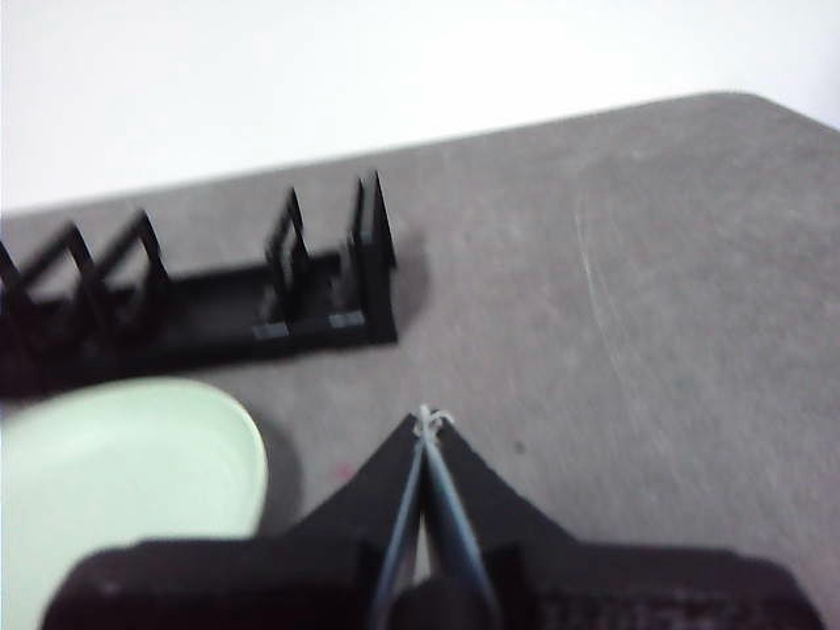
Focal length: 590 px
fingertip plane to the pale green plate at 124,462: 160 millimeters
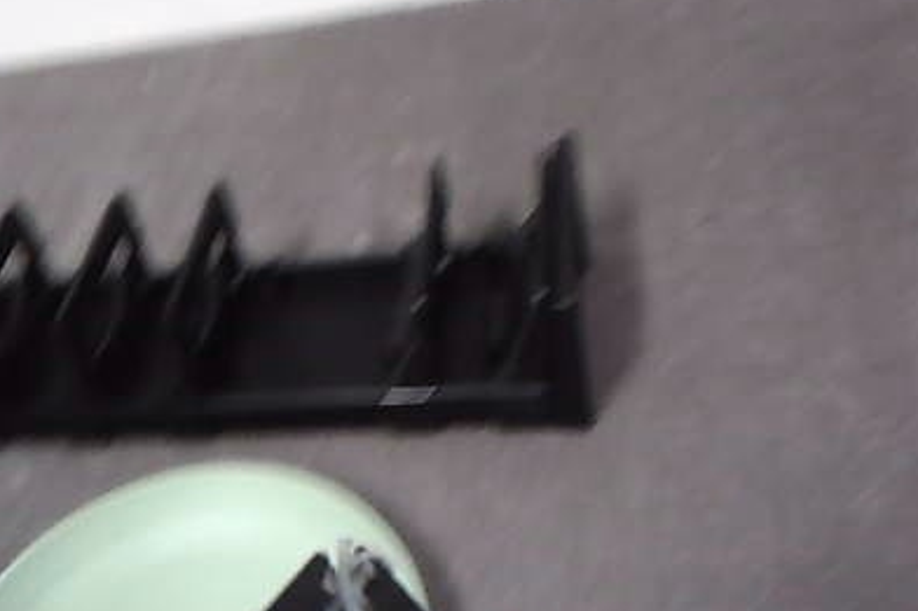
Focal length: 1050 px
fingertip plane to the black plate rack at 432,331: 361 millimeters
